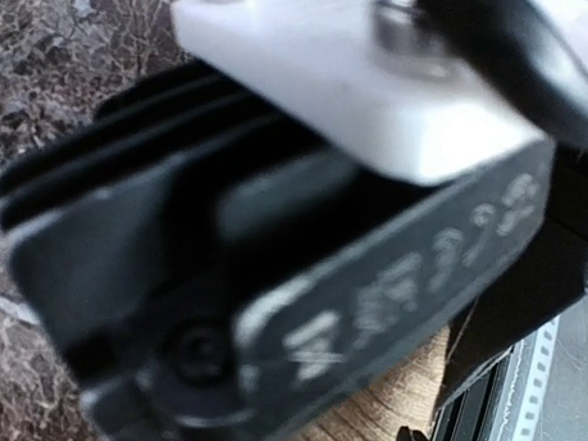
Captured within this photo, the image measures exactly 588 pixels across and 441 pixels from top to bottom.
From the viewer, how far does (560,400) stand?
27.2cm

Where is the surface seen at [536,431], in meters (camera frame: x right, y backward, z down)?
(0.162, -0.243, 0.144)

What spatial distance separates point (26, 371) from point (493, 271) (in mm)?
99

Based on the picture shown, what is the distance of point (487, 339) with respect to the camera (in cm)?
9.1

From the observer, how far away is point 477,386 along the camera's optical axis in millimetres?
198

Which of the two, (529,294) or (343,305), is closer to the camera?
(343,305)

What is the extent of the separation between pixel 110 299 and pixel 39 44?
92 millimetres

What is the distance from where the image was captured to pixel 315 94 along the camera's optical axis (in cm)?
2.7

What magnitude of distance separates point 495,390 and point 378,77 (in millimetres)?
234

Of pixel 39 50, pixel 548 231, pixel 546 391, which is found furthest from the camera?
pixel 546 391

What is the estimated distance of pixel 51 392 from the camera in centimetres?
8.9

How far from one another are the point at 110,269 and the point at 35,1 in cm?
9.9

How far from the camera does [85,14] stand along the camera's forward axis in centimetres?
9.7

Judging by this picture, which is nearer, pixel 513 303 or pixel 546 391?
pixel 513 303

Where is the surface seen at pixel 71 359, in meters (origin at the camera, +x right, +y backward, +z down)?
(-0.017, -0.030, 0.011)

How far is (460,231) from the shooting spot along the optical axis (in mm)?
32

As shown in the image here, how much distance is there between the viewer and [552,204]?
2.72 inches

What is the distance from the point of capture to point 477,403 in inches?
7.79

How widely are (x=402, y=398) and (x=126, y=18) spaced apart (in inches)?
4.78

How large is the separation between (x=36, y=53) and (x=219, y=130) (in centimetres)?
8.9

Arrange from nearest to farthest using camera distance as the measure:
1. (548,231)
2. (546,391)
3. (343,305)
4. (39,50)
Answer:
(343,305)
(548,231)
(39,50)
(546,391)

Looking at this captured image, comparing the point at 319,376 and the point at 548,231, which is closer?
the point at 319,376

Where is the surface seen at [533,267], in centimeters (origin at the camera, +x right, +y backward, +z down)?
(4.5, -7.5, 0.9)
